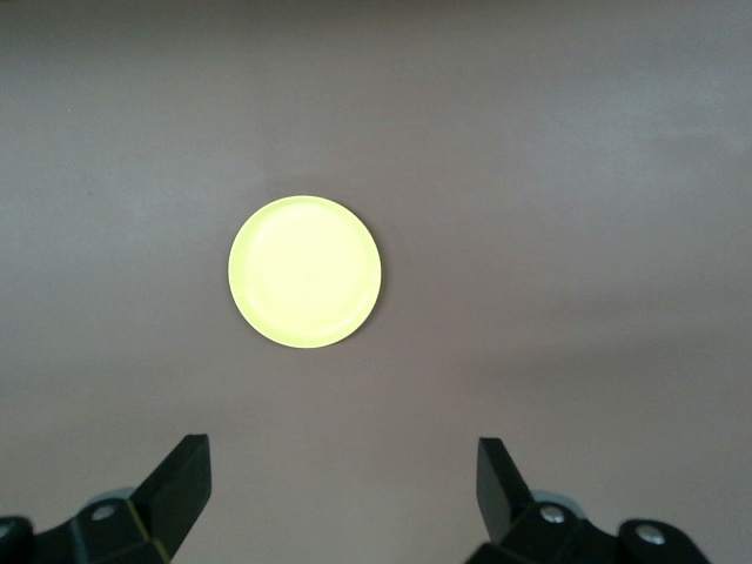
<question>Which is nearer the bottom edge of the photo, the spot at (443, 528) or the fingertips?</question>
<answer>The spot at (443, 528).</answer>
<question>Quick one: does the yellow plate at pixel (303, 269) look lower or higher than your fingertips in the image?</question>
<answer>Higher.</answer>
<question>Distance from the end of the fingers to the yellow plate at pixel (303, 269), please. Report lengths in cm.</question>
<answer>Around 40.8 cm.</answer>
